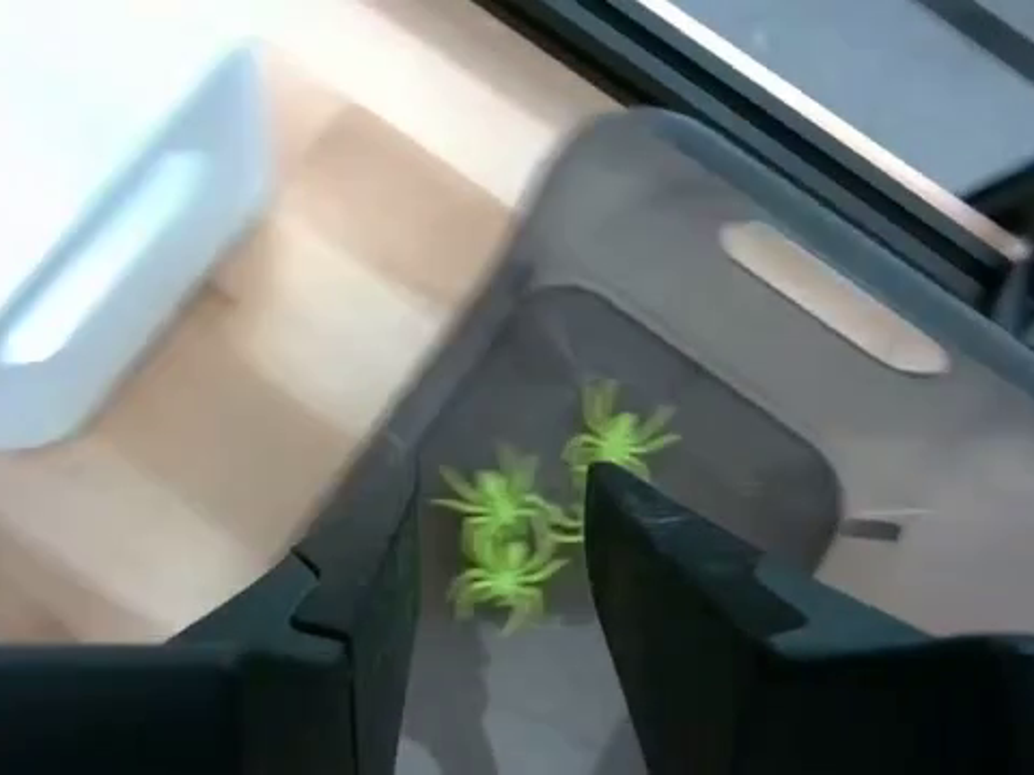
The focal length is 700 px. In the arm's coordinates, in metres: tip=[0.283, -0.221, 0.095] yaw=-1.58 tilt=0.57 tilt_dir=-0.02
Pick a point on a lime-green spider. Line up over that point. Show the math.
Lime-green spider: at (511, 571)
Going straight down, the gripper lands at: (486, 517)
Gap right in the picture ~ 0.007 m
Gap up in the picture ~ -0.015 m
Picture right, in the arm's axes = (cos(yaw), sin(yaw)) = (cos(-1.58), sin(-1.58)) = (-0.009, -1.000)
Picture up, in the arm's axes = (-sin(yaw), cos(yaw)) = (1.000, -0.009)
Move = gap right * picture right + gap up * picture up = 0.007 * (-0.009, -1.000) + (-0.015) * (1.000, -0.009) = (-0.015, -0.007) m
Target = tip + move = (0.283, -0.221) + (-0.015, -0.007) = (0.268, -0.228) m
Distance to move = sqrt((-0.015)**2 + (-0.007)**2) = 0.017 m
Lined up before moving (within 0.02 m)? 0.017 < 0.02, so yes
